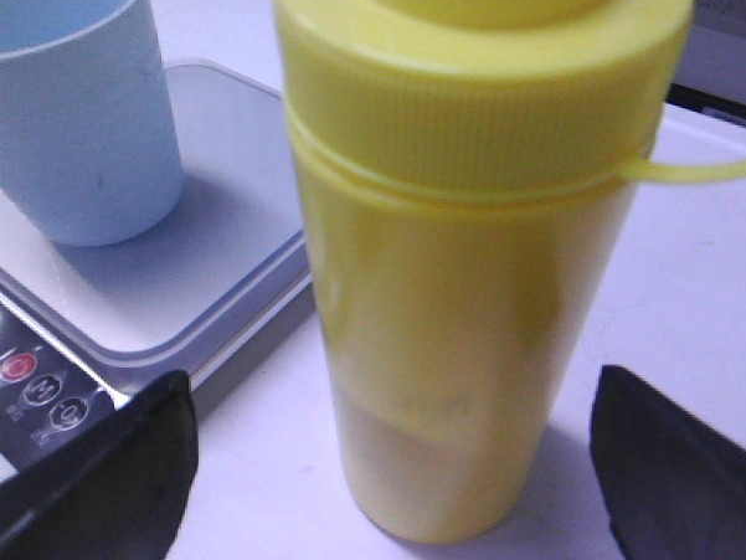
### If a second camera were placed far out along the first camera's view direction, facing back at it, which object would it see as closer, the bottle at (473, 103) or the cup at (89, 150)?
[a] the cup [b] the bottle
[a] the cup

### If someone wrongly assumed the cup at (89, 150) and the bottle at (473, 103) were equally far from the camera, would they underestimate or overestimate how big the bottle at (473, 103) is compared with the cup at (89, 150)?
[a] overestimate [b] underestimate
[a] overestimate

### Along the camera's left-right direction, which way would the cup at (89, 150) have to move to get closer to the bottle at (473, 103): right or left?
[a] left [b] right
[b] right

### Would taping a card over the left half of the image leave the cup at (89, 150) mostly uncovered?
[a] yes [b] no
[b] no

